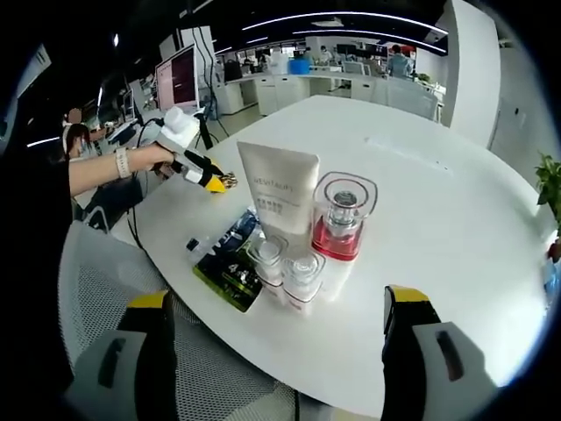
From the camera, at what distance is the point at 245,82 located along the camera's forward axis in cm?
295.4

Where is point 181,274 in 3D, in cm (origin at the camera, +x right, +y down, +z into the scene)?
(-15.9, 10.4, 25.6)

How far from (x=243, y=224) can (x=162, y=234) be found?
0.583ft

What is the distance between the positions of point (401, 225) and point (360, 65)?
10.842ft

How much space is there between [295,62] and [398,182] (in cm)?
266.1

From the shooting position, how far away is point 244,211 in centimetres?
33.7

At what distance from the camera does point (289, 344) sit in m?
0.17

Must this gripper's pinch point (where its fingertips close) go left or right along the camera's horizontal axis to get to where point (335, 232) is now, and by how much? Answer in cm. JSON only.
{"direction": "right", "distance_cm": 2.6}

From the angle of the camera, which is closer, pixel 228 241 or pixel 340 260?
pixel 340 260

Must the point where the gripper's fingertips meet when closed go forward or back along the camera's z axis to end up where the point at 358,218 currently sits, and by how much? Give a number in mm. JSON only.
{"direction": "back", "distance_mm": 23}

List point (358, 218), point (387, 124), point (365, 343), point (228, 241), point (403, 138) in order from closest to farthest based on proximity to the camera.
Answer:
point (358, 218), point (365, 343), point (228, 241), point (403, 138), point (387, 124)

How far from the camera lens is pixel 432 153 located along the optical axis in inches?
16.68

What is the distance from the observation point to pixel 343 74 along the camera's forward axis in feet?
6.92

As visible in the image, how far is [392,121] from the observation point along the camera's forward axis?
0.61 m

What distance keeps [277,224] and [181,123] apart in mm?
262

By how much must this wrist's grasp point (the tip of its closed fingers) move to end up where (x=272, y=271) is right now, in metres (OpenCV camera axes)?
(-0.017, -0.007, 0.012)

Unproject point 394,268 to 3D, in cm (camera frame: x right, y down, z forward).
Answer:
(16.8, 8.6, 22.0)

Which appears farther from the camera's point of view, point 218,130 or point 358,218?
point 218,130

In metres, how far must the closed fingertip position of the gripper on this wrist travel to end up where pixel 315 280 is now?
0.02

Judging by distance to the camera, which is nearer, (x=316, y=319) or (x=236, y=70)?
(x=316, y=319)

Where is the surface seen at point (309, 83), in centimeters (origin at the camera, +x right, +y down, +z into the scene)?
(47.2, -192.5, 231.7)

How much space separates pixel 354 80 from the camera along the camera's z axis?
5.509 feet

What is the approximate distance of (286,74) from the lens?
215.3cm

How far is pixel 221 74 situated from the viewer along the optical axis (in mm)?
2610

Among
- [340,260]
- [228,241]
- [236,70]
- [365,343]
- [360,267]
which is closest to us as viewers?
[340,260]

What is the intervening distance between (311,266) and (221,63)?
12.380 ft

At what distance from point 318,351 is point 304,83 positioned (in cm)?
288.2
